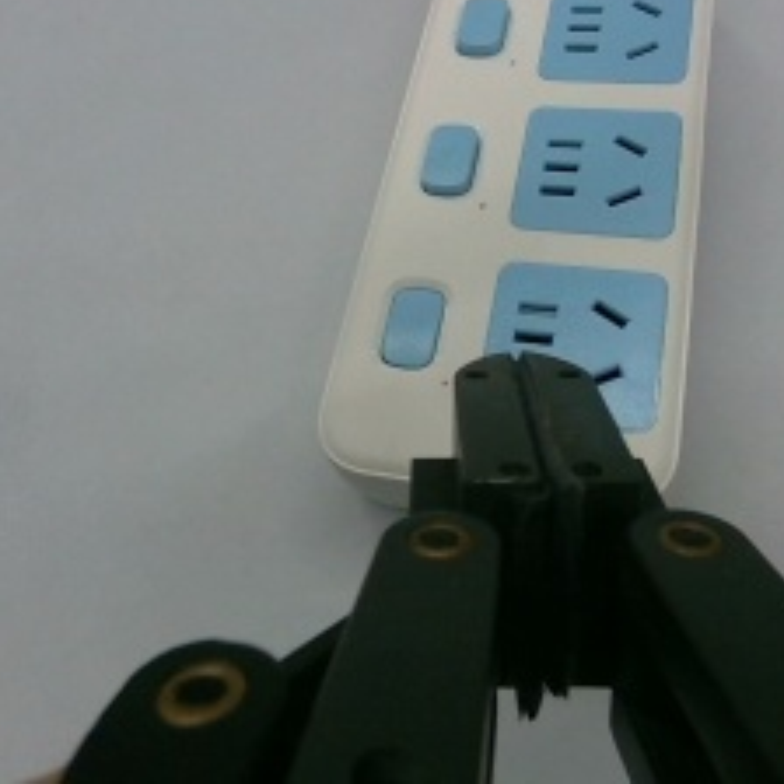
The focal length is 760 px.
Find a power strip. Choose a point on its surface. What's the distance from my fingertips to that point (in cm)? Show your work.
Where the fingertips would meet: at (520, 415), depth ≈ 11.4 cm
Power strip: at (537, 190), depth ≈ 16.6 cm
Ahead = object depth - fingertip depth = 16.6 - 11.4 = 5.2 cm
Right of the fingertips ≈ 0.8 cm
Down from the fingertips ≈ -4.6 cm
Total distance = sqrt(ahead^2 + right^2 + down^2) = sqrt(5.2^2 + 0.8^2 + (-4.6)^2) = 7.0 cm
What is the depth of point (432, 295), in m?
0.160
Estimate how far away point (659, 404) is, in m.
0.143
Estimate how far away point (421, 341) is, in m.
0.156
